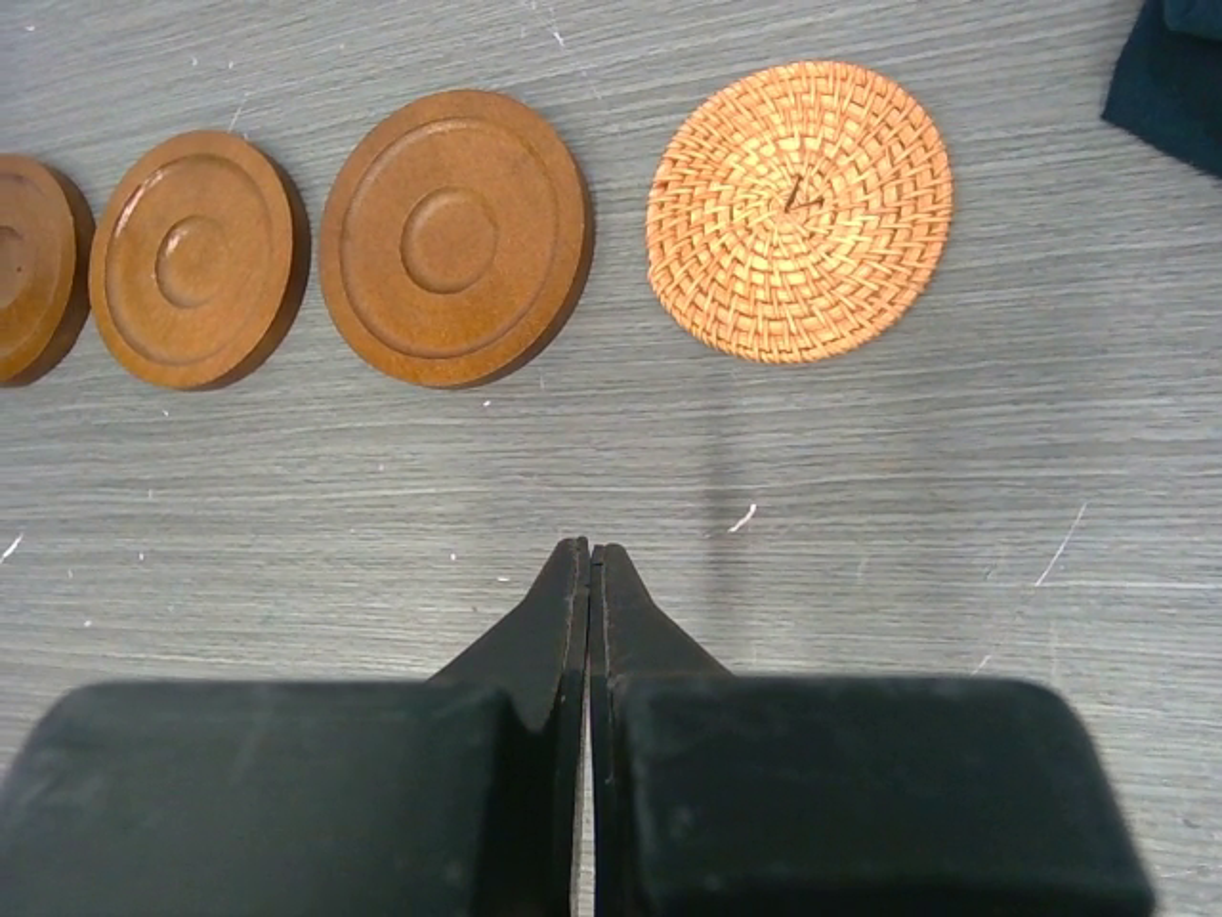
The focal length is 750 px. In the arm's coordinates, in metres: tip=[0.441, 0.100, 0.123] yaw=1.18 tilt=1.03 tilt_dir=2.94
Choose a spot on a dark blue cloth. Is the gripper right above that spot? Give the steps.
Dark blue cloth: pixel (1165, 100)
Where the gripper would land: (691, 559)
Offset right in the image ~ 0.140 m
Offset up in the image ~ 0.126 m
Image right, in the arm's axes = (cos(yaw), sin(yaw)) = (cos(1.18), sin(1.18)) = (0.381, 0.925)
Image up, in the arm's axes = (-sin(yaw), cos(yaw)) = (-0.925, 0.381)
Move = offset right * image right + offset up * image up = 0.140 * (0.381, 0.925) + 0.126 * (-0.925, 0.381) = (-0.063, 0.178) m
Goal = tip + move = (0.441, 0.100) + (-0.063, 0.178) = (0.378, 0.278) m
Distance to move = sqrt((-0.063)**2 + 0.178**2) = 0.189 m
Lined up (within 0.02 m)? 0.189 >= 0.02, so no
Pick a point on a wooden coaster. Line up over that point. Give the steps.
Wooden coaster: pixel (455, 249)
Where the gripper would land: (691, 559)
Offset right in the image ~ -0.082 m
Offset up in the image ~ 0.113 m
Image right, in the arm's axes = (cos(yaw), sin(yaw)) = (cos(1.18), sin(1.18)) = (0.381, 0.925)
Image up, in the arm's axes = (-sin(yaw), cos(yaw)) = (-0.925, 0.381)
Move = offset right * image right + offset up * image up = -0.082 * (0.381, 0.925) + 0.113 * (-0.925, 0.381) = (-0.136, -0.033) m
Goal = tip + move = (0.441, 0.100) + (-0.136, -0.033) = (0.305, 0.067) m
Distance to move = sqrt((-0.136)**2 + (-0.033)**2) = 0.140 m
Lined up to begin with (within 0.02 m)? 0.140 >= 0.02, so no
